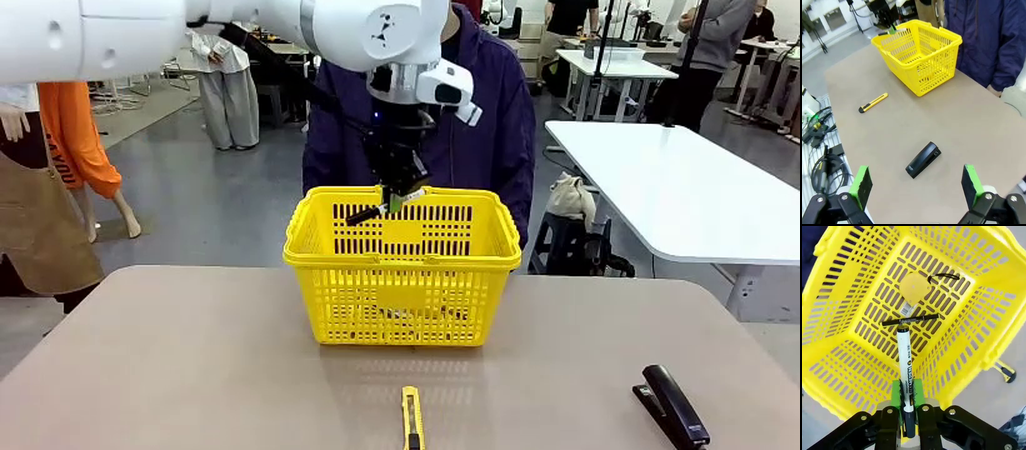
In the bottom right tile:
Q: Of the basket at column 990, row 319 and the thin black pen at column 911, row 319, which one is farther from the camera?
1) the thin black pen
2) the basket
A: 1
Q: How far is it from the thin black pen at column 911, row 319 over to the basket at column 990, row 319?
1) 131 millimeters
2) 184 millimeters
3) 259 millimeters
A: 2
Q: how wide would u say the yellow tape measure at column 915, row 286 is
1) 13 millimeters
2) 59 millimeters
3) 36 millimeters
4) 21 millimeters
A: 2
